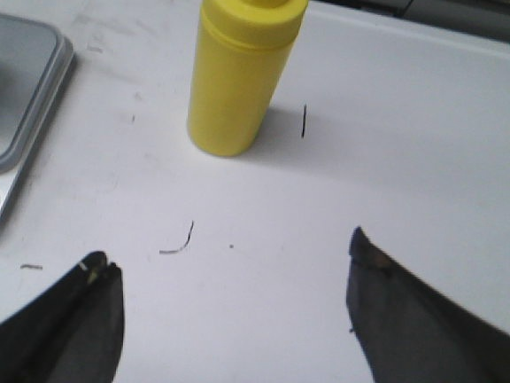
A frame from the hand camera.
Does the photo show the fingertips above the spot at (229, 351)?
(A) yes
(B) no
(A)
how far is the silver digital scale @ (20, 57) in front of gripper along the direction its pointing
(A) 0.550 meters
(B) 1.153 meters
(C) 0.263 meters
(C)
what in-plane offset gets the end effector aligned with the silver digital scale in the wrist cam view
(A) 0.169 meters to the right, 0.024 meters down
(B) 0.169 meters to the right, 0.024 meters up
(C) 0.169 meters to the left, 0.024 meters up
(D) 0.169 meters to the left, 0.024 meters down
(C)
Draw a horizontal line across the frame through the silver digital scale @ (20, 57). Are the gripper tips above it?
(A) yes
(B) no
(B)
